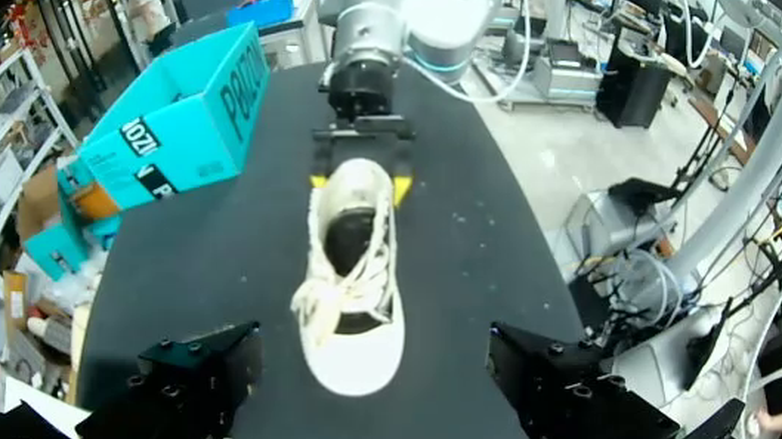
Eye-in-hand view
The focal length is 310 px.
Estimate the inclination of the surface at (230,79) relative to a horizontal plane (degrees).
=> 90 degrees
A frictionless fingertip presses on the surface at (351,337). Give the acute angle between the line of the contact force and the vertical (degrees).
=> 24 degrees
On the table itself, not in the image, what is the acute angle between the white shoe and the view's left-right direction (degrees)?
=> 89 degrees
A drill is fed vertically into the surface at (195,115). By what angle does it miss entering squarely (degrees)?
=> 89 degrees
